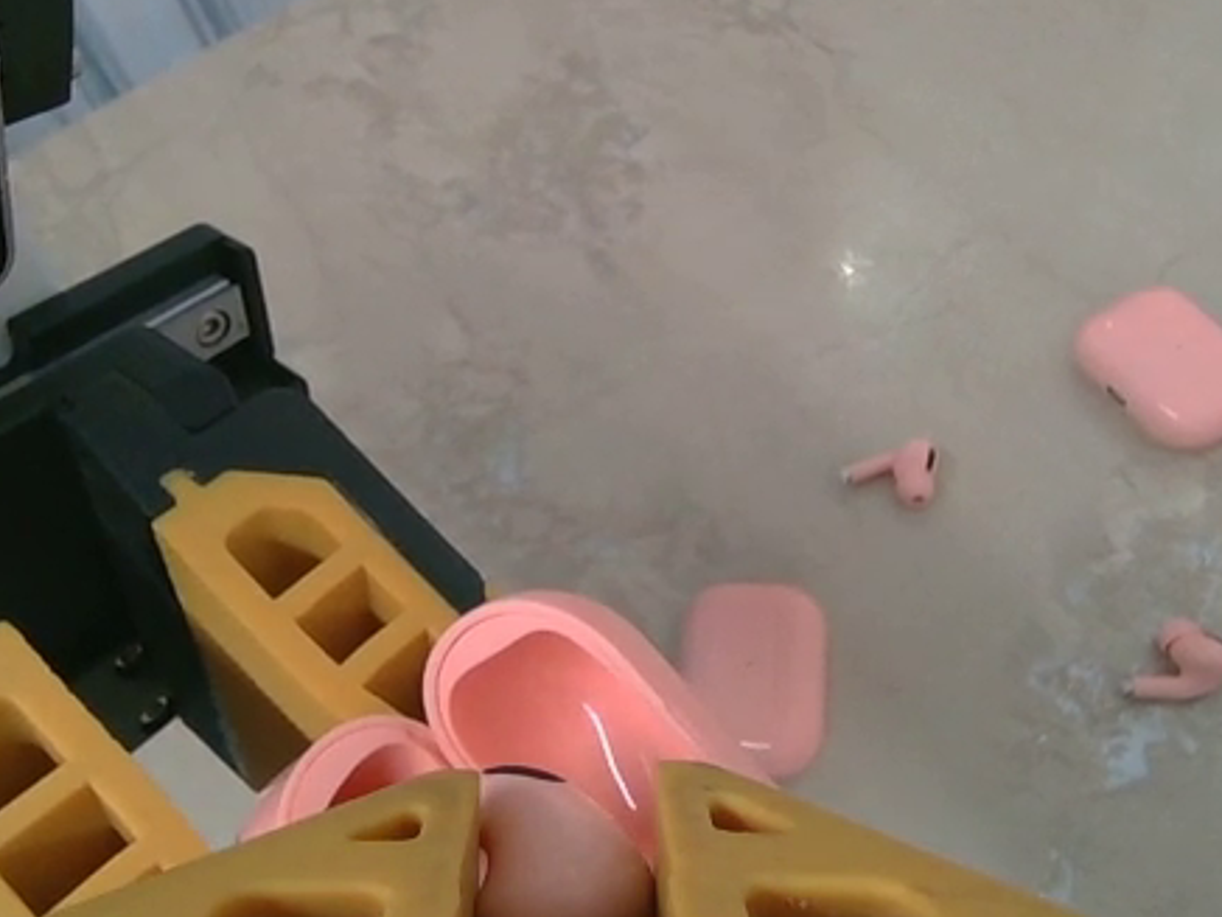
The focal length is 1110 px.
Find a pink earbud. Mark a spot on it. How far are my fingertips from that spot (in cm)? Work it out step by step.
Where the fingertips would meet: pixel (570, 817), depth ≈ 9.4 cm
Pink earbud: pixel (1206, 663), depth ≈ 32.2 cm
Ahead = object depth - fingertip depth = 32.2 - 9.4 = 22.8 cm
Right of the fingertips ≈ 18.9 cm
Down from the fingertips ≈ 3.8 cm
Straight-line distance = √(ahead² + right² + down²) = √(22.8² + 18.9² + 3.8²) = 29.9 cm
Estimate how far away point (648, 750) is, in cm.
10.3
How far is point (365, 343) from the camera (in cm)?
46.1
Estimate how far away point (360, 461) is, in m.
0.139
